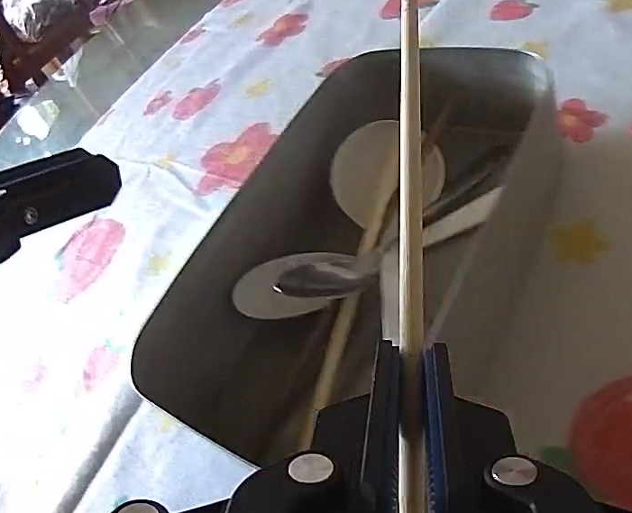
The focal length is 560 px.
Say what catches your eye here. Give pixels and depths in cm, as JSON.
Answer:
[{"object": "metal tray", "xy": [198, 302], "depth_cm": 24.2}]

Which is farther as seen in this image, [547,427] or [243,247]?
[243,247]

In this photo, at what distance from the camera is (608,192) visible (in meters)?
0.23

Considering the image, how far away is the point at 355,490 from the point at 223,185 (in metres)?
0.30

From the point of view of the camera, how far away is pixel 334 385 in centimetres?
23.1

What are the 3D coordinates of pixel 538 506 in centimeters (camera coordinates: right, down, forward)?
(3.0, 3.6, 6.9)

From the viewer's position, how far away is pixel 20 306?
397 mm

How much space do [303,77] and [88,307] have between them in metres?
0.23

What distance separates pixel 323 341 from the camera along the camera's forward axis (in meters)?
0.25

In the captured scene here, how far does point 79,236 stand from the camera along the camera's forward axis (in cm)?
41.6

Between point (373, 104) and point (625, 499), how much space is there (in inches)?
9.06

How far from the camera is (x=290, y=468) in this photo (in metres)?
0.08

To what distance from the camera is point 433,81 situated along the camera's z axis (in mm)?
272

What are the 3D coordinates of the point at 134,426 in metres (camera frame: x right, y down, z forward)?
(-0.096, 0.087, 0.268)

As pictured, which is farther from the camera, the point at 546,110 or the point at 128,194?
the point at 128,194

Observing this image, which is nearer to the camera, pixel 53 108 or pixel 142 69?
pixel 142 69

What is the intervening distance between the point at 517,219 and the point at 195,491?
18.0 centimetres

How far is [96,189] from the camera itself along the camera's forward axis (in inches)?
7.20
